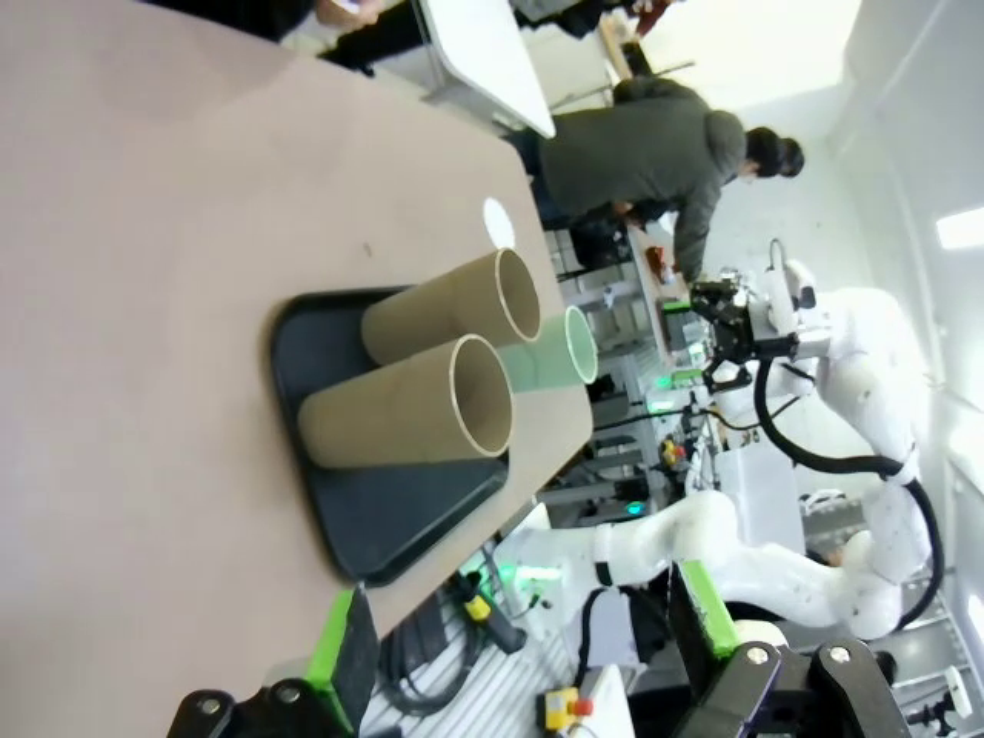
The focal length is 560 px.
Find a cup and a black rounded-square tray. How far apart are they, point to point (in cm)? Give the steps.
Cup: pixel (360, 411), depth ≈ 36.9 cm
Black rounded-square tray: pixel (380, 515), depth ≈ 46.4 cm
Gap in the image plane ≈ 9.5 cm
Depth gap = 46.4 − 36.9 = 9.5 cm
Total distance = √(gap in the image plane² + depth gap²) = √(9.5² + 9.5²) = 13.4 cm
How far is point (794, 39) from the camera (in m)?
3.082
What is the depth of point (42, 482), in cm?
24.0
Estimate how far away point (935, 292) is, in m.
2.911
